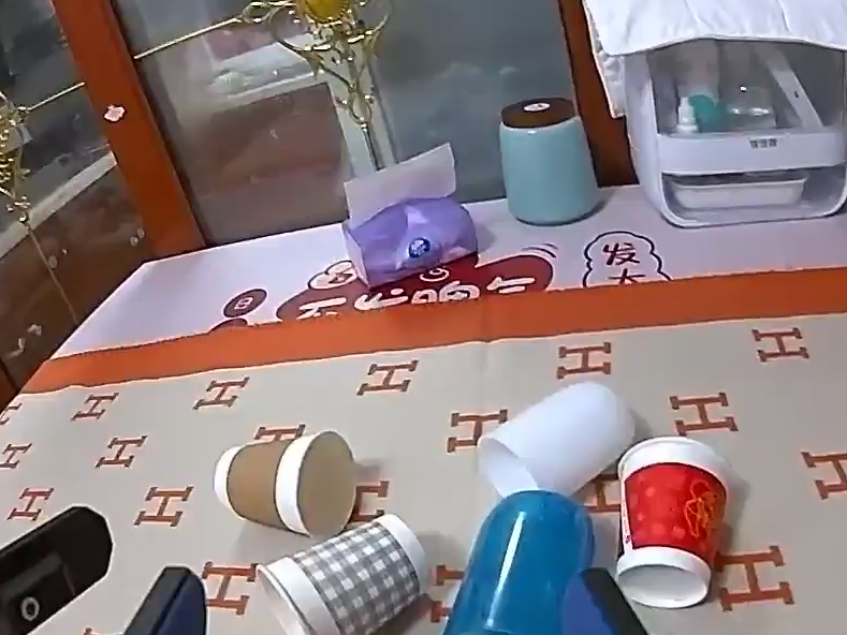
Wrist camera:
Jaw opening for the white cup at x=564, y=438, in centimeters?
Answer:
6.0 cm or so.
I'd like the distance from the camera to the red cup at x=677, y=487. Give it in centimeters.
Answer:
33.3 cm.
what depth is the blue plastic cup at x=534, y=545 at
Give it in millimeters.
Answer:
The blue plastic cup at x=534, y=545 sits about 341 mm away.
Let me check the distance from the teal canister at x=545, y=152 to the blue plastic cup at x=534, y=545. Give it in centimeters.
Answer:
Just about 51.6 cm.
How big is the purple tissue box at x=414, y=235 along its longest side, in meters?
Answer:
I'd guess 0.143 m.
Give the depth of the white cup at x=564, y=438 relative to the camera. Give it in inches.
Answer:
The camera is 15.8 in from the white cup at x=564, y=438.
